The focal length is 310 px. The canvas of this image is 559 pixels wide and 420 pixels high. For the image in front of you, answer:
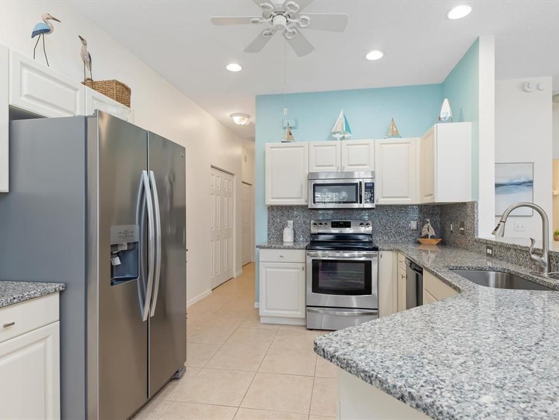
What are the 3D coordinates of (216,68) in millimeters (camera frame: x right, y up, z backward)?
(-652, 1470, -3221)

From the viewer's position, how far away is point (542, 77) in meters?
3.31

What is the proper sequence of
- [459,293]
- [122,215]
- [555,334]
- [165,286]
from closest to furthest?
[555,334] → [459,293] → [122,215] → [165,286]

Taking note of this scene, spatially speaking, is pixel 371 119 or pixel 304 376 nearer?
pixel 304 376

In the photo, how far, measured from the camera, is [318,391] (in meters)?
2.13

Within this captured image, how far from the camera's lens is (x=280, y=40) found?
2.68 meters

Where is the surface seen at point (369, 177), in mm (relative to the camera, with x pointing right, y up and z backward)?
(994, 354, -3347)

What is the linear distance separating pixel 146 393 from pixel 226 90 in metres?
3.20

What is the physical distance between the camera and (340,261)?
10.3 ft

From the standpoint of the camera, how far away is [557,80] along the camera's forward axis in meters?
3.42

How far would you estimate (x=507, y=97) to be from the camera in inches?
132

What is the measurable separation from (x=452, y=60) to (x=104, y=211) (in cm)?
330

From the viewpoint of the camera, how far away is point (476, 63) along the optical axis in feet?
8.67

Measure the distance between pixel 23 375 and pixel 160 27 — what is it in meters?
2.49

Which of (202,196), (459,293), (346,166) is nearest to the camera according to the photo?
(459,293)

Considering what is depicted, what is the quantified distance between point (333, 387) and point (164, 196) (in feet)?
5.82

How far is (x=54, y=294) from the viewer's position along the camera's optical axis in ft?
5.07

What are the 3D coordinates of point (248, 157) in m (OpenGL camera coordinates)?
(-0.70, 1.20, -7.15)

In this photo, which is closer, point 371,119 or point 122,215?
point 122,215

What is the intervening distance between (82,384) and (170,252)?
0.84 meters

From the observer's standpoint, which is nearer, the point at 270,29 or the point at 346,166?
the point at 270,29

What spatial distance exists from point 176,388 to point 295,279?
154 cm

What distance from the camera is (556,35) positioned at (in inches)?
100
